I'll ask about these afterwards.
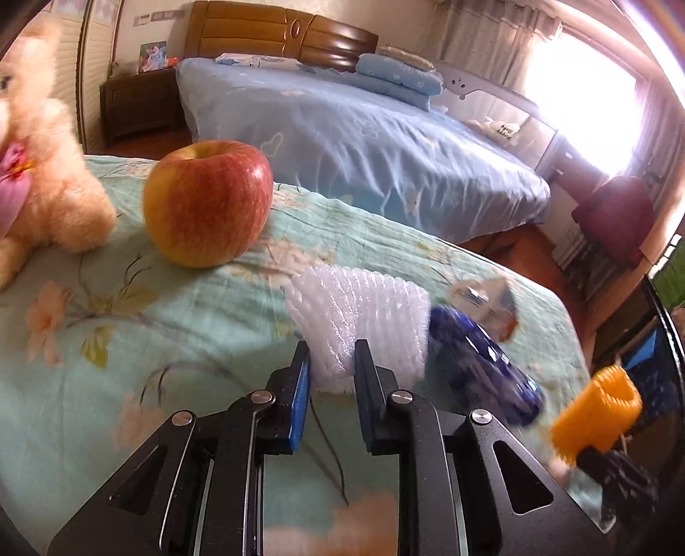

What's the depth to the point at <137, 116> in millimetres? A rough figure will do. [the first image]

1142 mm

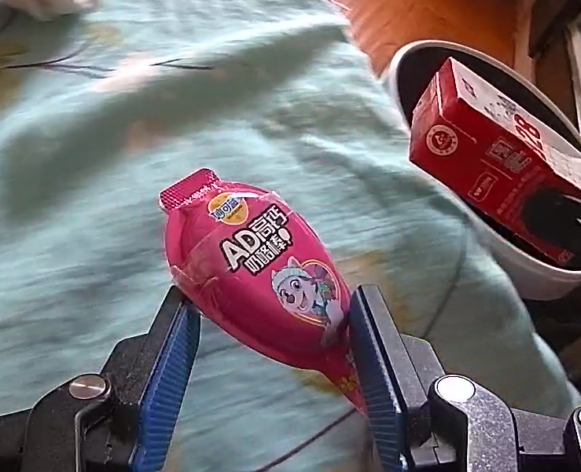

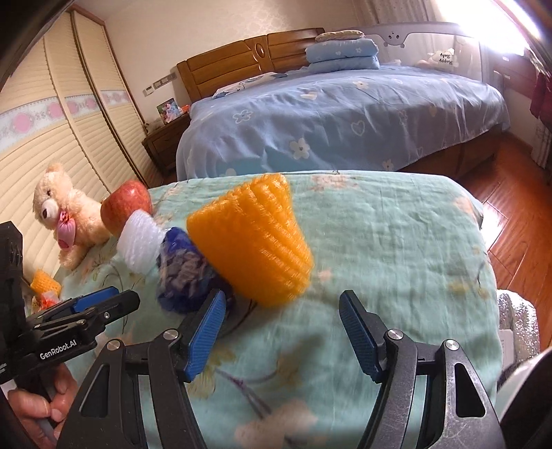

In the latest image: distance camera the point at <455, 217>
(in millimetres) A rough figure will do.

139 mm

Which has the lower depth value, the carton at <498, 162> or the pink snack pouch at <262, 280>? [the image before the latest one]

the pink snack pouch

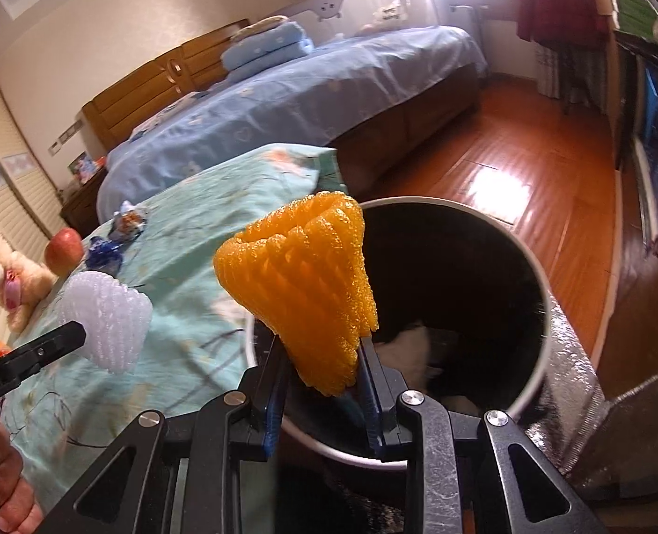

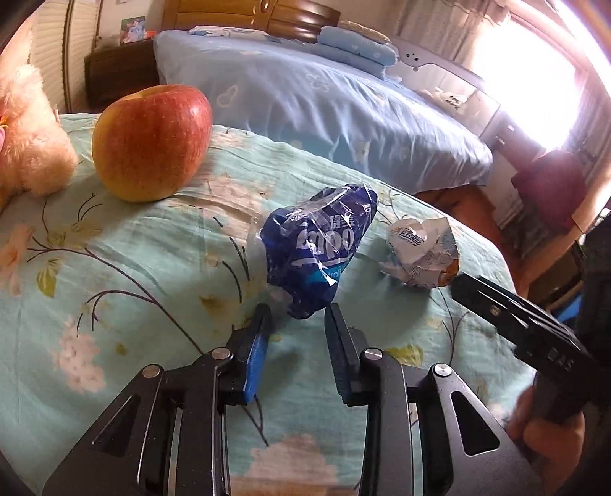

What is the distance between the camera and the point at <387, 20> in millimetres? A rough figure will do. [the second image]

1260 mm

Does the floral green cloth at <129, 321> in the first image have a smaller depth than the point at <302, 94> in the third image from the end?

yes

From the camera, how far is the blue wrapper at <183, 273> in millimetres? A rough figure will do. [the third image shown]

132 mm

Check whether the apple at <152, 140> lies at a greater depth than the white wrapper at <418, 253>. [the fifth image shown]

no

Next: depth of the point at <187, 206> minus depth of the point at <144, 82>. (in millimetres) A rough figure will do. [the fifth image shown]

-1004 mm

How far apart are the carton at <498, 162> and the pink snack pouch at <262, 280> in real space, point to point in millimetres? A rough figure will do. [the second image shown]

98 mm

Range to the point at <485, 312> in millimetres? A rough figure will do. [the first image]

166 mm

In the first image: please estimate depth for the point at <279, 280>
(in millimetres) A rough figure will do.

176 mm

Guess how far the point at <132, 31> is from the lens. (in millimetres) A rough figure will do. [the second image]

208 mm

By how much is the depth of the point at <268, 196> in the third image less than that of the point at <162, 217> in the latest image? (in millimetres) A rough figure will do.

26 mm

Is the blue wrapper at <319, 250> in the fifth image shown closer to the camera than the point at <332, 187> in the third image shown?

yes

